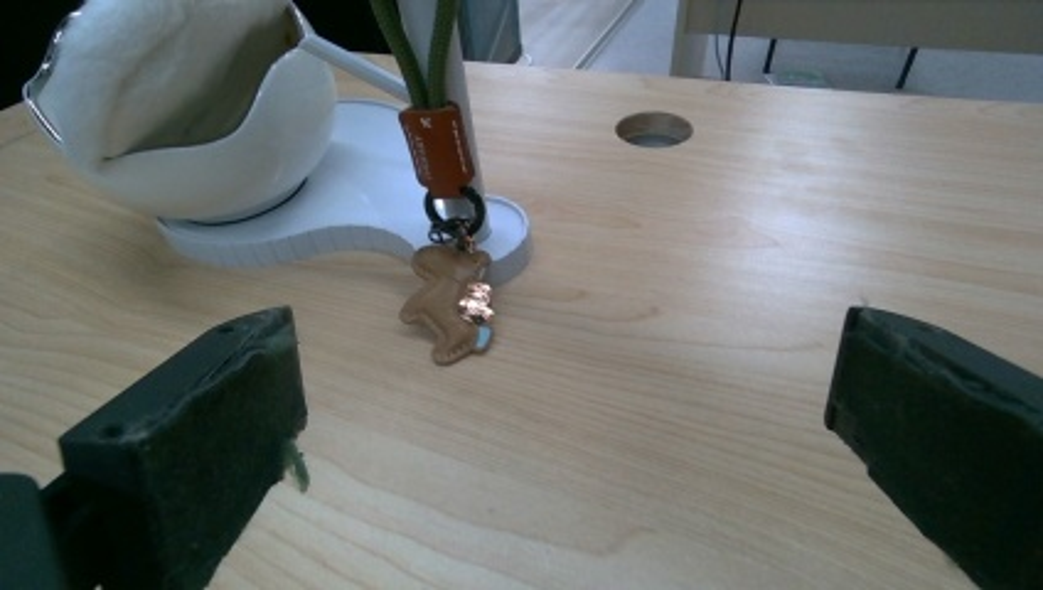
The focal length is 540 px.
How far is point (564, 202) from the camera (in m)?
0.298
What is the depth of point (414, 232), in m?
0.268
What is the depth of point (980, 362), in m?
0.067
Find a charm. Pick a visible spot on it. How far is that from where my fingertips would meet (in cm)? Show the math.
Where the fingertips would meet: pixel (562, 325), depth ≈ 11.2 cm
Charm: pixel (446, 306), depth ≈ 22.9 cm
Ahead = object depth − fingertip depth = 22.9 − 11.2 = 11.7 cm
Right of the fingertips ≈ -4.0 cm
Down from the fingertips ≈ -0.2 cm
Total distance = √(ahead² + right² + down²) = √(11.7² + (-4.0)² + (-0.2)²) = 12.4 cm
